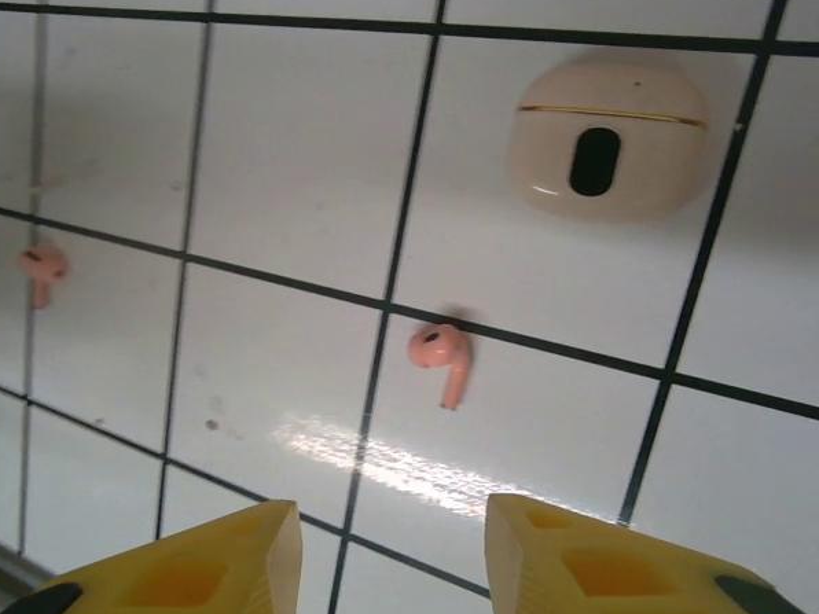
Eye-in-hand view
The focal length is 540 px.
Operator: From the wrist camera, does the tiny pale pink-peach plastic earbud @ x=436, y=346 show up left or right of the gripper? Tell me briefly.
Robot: Right, that's it.
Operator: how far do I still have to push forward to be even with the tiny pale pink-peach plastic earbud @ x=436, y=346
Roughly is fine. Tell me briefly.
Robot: Around 10 centimeters forward.
